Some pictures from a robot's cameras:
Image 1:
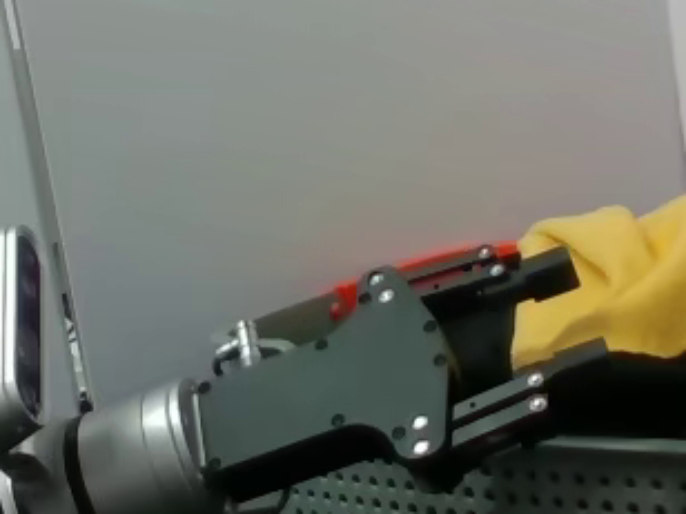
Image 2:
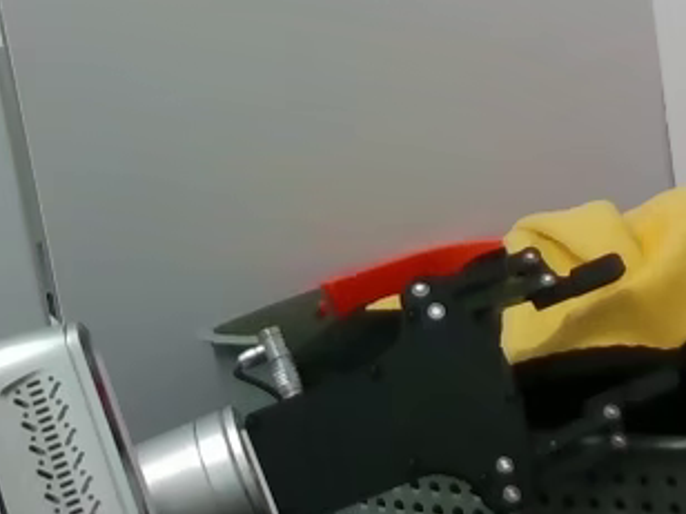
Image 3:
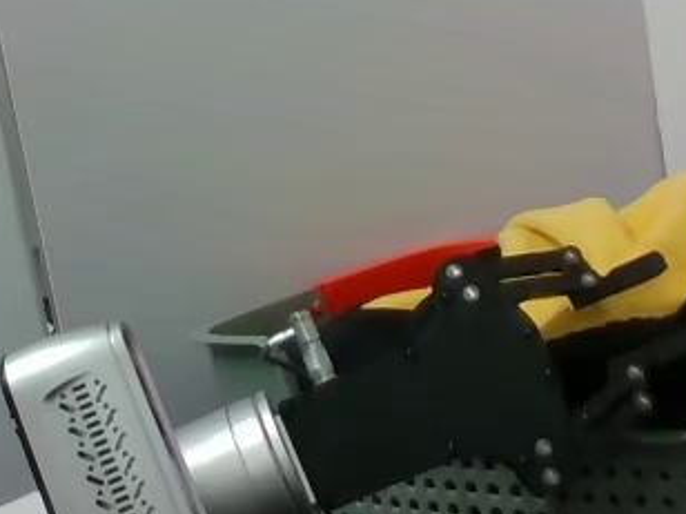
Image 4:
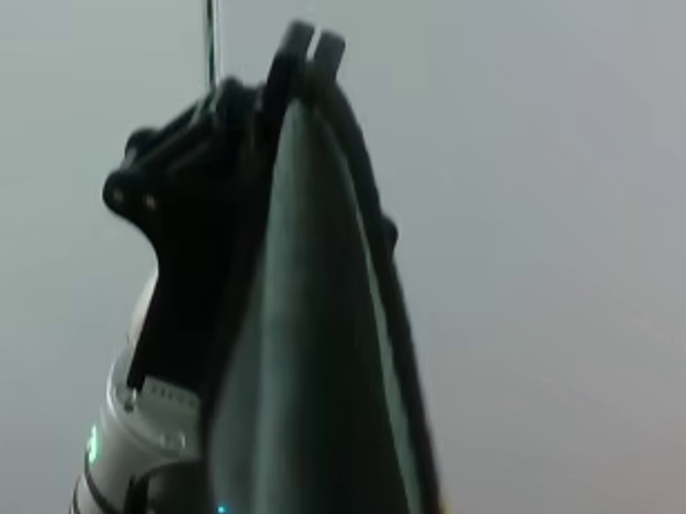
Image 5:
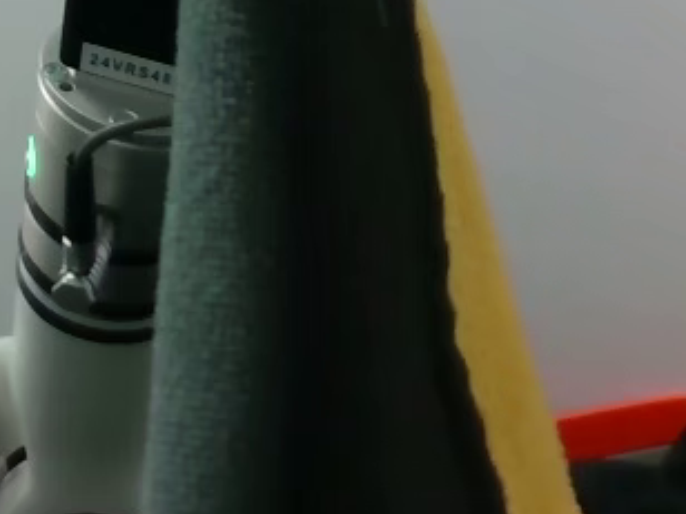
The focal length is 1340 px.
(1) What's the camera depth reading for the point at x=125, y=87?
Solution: 31.5 centimeters
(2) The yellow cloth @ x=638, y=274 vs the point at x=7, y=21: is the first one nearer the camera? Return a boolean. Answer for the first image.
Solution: true
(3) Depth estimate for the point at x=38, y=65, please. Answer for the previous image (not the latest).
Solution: 76.8 centimeters
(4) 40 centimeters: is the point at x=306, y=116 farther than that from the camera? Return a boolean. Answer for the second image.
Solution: true
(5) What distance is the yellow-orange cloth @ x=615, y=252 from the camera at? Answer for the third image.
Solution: 51.4 centimeters
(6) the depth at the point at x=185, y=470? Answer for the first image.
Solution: 45.4 centimeters
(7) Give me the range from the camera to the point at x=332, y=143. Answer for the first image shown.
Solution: 77.9 centimeters
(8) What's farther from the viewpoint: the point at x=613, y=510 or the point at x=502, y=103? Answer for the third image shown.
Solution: the point at x=502, y=103
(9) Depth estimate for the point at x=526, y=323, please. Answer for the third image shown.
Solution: 44.5 centimeters
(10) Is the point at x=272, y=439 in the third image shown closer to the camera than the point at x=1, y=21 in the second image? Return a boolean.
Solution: true
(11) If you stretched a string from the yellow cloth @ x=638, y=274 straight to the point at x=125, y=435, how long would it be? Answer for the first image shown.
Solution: 21.2 centimeters
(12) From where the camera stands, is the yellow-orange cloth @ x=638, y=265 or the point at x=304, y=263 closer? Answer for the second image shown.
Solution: the yellow-orange cloth @ x=638, y=265
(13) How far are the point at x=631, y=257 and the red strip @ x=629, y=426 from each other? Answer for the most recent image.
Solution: 8.5 centimeters
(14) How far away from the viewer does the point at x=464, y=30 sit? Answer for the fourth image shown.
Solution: 80.1 centimeters
